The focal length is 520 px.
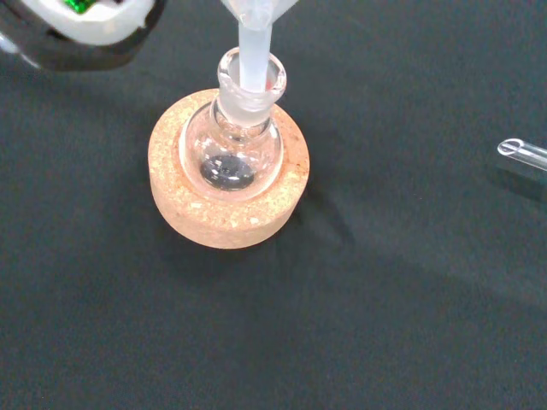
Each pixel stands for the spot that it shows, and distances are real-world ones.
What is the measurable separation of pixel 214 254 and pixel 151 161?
0.183 ft

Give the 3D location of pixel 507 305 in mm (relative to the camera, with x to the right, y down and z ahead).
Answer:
(123, 53, 281)

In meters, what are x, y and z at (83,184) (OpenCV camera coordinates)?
(-0.097, -0.011, 0.265)

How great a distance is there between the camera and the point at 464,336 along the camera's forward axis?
269 millimetres

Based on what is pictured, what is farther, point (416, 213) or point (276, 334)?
point (416, 213)

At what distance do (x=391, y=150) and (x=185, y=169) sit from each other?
0.422ft

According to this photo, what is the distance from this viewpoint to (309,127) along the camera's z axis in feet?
0.999

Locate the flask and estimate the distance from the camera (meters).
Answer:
(232, 149), 0.233 meters

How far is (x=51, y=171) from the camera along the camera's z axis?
26.5 centimetres

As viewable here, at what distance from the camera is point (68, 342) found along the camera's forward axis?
234mm

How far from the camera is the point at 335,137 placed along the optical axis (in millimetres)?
305

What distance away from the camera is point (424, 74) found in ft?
1.107

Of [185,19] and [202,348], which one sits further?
[185,19]

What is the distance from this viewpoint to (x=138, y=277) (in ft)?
0.823

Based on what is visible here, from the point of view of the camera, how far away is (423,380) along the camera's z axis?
0.841 feet

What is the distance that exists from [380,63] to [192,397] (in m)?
0.228

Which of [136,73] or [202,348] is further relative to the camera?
[136,73]

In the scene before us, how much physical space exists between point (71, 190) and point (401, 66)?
21.4 centimetres
